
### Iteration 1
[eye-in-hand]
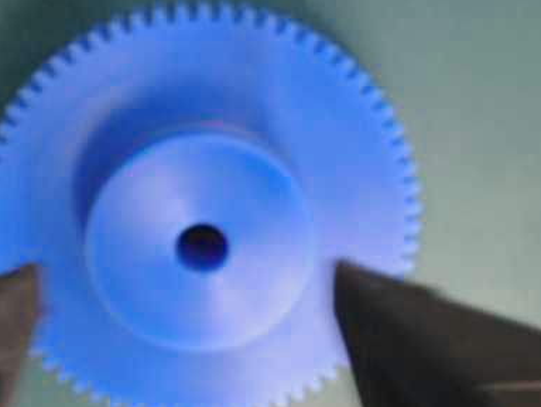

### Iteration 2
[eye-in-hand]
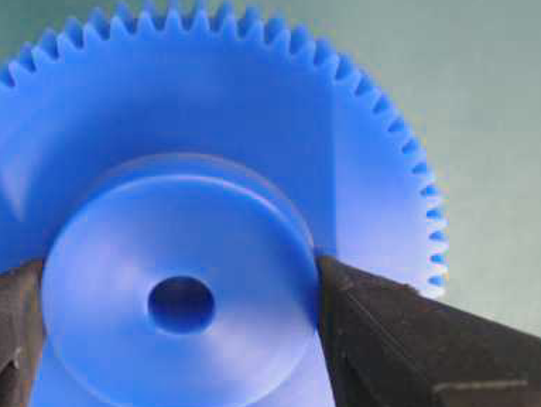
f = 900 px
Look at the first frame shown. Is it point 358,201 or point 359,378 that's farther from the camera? Point 358,201

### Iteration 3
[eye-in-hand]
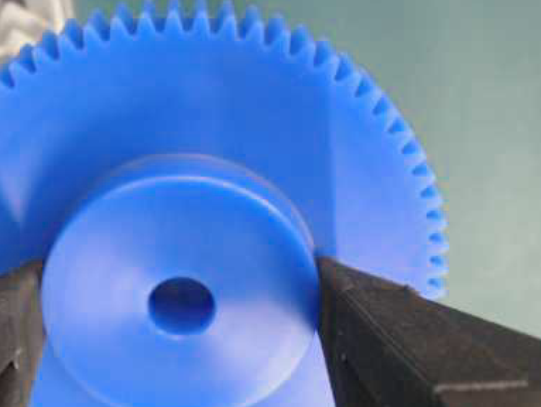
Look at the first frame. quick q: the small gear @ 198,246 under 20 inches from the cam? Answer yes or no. Yes
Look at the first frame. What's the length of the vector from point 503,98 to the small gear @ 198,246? Roughly 3.2 inches
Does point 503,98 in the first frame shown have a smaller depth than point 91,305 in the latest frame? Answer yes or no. No
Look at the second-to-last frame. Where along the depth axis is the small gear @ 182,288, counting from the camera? Roughly 6.6 inches
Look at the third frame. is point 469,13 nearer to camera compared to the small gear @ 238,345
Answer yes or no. No
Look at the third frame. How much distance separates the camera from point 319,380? Roughly 6.9 inches
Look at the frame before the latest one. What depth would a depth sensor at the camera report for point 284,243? Roughly 6.2 inches
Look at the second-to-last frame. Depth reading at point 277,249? Roughly 6.2 inches
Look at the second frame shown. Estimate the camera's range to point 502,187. Roughly 11.8 inches
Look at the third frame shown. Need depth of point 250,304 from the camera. Roughly 6.3 inches
